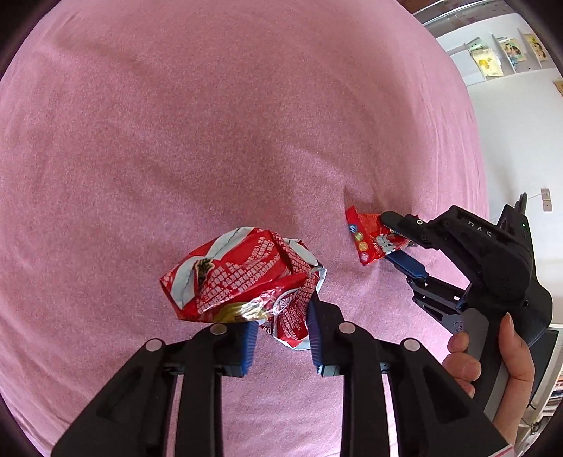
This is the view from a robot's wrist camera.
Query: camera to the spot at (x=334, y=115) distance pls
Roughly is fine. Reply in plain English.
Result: It's about 19 cm away.
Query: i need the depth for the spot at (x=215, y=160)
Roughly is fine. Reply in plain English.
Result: Roughly 14 cm from the viewpoint.
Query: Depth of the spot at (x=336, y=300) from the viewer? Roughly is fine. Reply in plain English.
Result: That's 19 cm.
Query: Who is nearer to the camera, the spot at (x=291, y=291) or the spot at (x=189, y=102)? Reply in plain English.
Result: I'd say the spot at (x=291, y=291).
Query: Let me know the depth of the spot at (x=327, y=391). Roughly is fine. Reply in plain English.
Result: It's 19 cm away.
